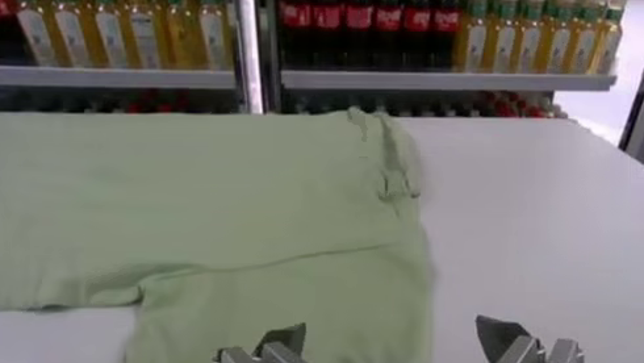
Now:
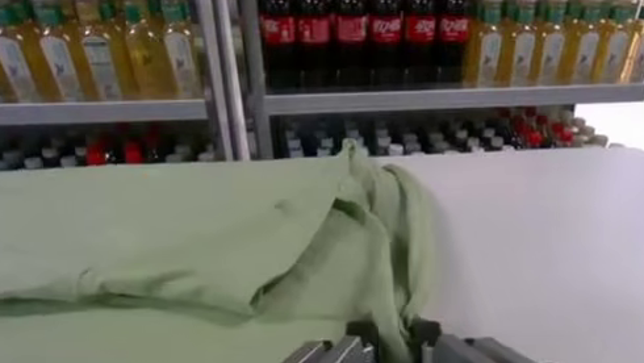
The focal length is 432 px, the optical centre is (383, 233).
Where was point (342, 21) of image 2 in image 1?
[351, 10]
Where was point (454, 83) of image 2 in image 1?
[444, 68]
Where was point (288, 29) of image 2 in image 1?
[305, 15]
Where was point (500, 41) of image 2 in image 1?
[485, 33]
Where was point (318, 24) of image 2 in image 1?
[331, 11]
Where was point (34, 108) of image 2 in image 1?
[87, 73]
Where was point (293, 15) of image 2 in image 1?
[310, 2]
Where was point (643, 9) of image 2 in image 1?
[609, 11]
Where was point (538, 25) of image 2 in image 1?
[518, 21]
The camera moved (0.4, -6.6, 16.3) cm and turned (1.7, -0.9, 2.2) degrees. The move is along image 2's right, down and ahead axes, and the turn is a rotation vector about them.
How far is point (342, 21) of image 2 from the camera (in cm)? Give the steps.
Match in image 1: (351, 10)
Lens distortion: small
With the camera's turn undone = (351, 10) rotated by (-1.7, 0.9, -2.2) degrees = (350, 27)
Shift in x = 350 − 342 = 8 px, too small to triangulate
Depth by eye ≈ 84.8 cm
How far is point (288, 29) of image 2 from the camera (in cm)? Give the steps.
Match in image 1: (305, 15)
Lens distortion: small
With the camera's turn undone = (305, 15) rotated by (-1.7, 0.9, -2.2) degrees = (305, 34)
Shift in x = 305 − 288 = 17 px
Pixels from centre = 305 − 383 = -78 px
Depth = (focal length × move right − pixels from centre × move ahead) ÷ shift = (432 × 0.4 − (-78) × 16.3) ÷ 17 = (172.8 − (-1271.4)) ÷ 17 = 1444.2 ÷ 17 = 85.0 cm
